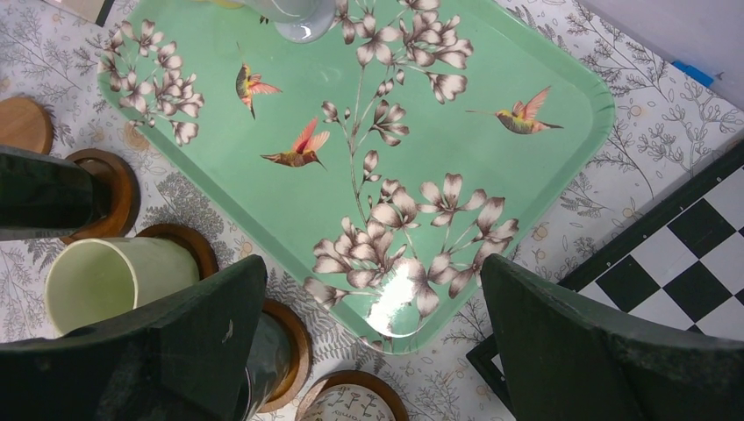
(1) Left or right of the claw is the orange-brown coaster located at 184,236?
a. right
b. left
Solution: b.
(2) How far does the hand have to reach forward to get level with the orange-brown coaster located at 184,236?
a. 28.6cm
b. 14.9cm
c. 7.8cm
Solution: b.
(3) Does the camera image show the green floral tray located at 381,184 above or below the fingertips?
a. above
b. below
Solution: a.
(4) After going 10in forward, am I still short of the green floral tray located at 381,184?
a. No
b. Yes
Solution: a.
